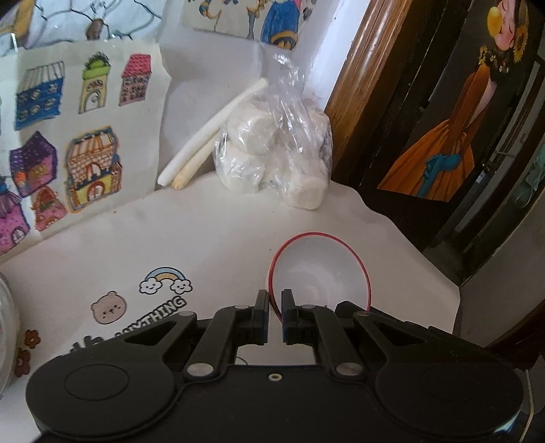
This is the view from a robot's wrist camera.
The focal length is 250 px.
Taking 80 centimeters as the threshold, is the white table located at 218,232 beyond it from the camera? True or false?
False.
At what distance from the camera does point 464,133 appear? Roughly is fine.
74 centimeters.
How far is point 425,233 from me, looking through this camera? Roughly is fine.
125 centimeters.
distance from camera to point 95,261? Roughly is fine.
24 centimeters.
Say the depth of point 128,253. Roughly is fine.
27 centimeters.
Given 30 centimeters, is point 355,135 nearer the camera than that? True or false?
False.
From point 464,133, how far is the white table located at 218,232? Roughly is fine.
100 centimeters.
